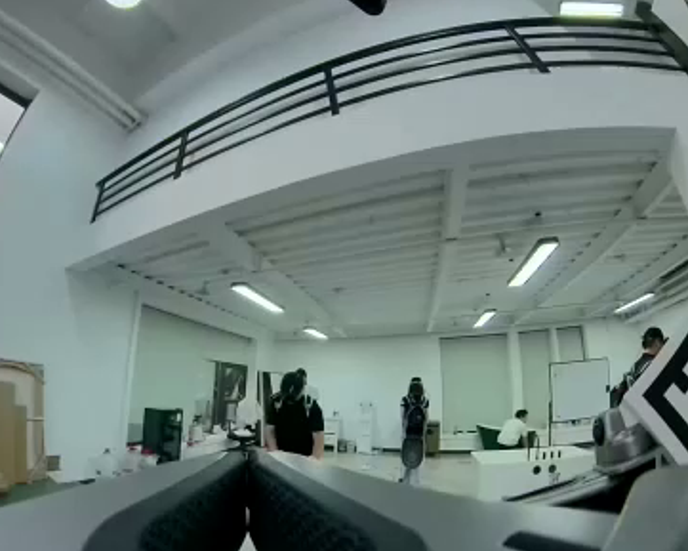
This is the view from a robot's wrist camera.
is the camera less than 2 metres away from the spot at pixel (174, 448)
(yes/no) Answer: No.
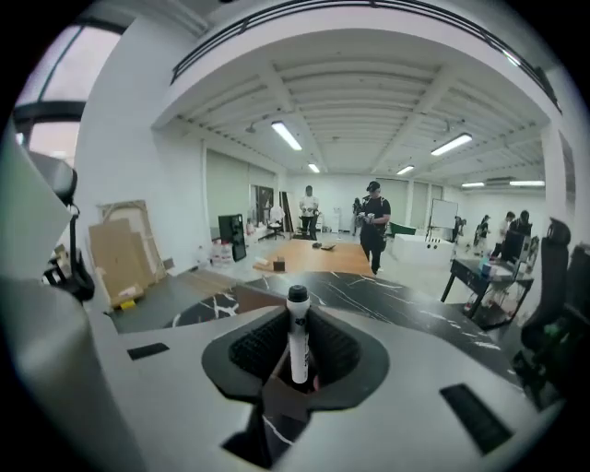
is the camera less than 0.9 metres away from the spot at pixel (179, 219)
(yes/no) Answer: No.
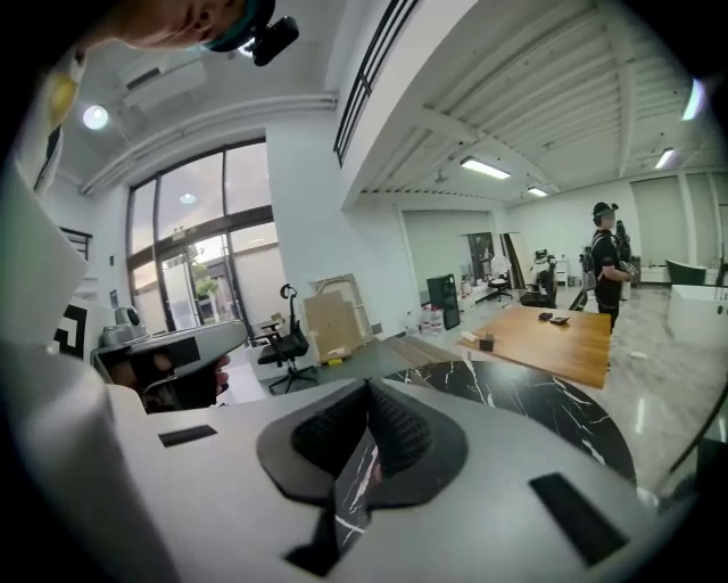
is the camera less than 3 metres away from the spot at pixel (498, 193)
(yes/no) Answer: No.
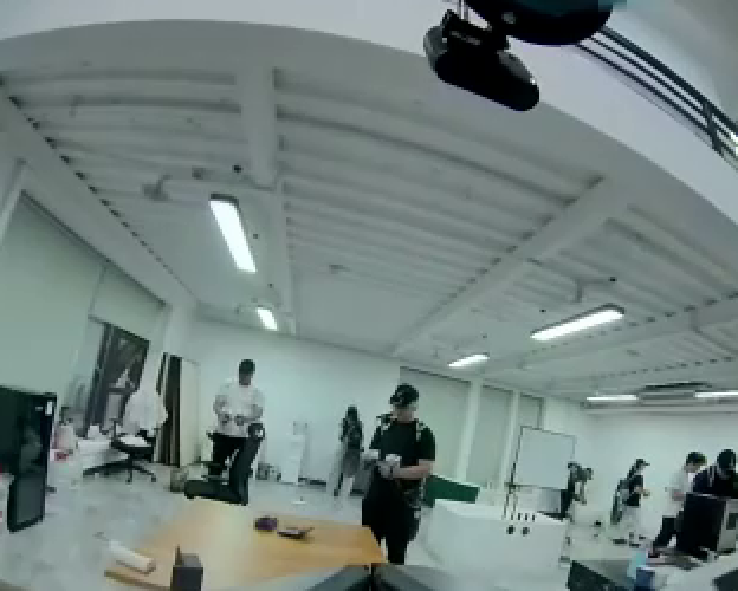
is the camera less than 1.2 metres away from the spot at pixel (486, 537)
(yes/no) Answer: No.
